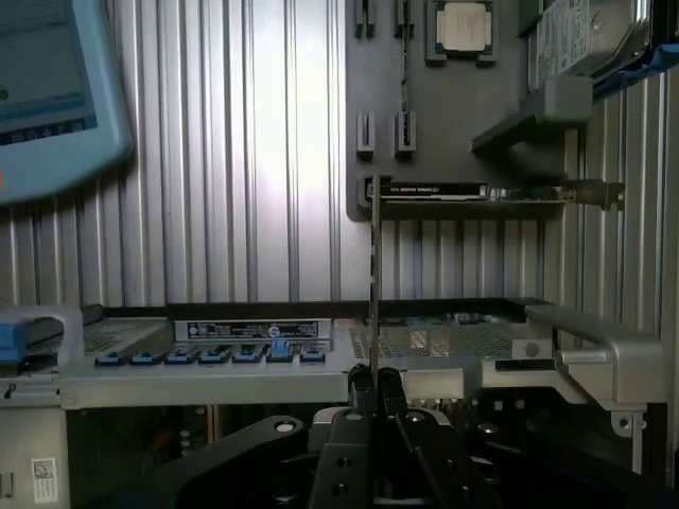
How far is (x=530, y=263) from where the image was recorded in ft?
1.326

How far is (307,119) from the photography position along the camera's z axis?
1.282 ft

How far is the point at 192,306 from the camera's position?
379mm

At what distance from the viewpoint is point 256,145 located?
1.280 feet

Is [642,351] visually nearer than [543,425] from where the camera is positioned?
Yes

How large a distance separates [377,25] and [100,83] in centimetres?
24.5

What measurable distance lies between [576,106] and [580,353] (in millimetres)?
149

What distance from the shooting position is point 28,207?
0.384 metres

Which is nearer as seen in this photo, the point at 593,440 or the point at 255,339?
the point at 593,440

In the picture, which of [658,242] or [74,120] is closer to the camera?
[74,120]

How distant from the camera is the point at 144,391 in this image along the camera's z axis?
22.7cm

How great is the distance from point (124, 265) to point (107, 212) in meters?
0.052

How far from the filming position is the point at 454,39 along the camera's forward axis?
0.368 m

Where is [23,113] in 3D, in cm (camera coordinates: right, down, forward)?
(-26.4, -12.2, 34.7)

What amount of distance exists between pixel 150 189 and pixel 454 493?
385mm

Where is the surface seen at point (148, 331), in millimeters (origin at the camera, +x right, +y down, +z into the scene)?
(-152, 58, 331)

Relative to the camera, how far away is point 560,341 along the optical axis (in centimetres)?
29.2

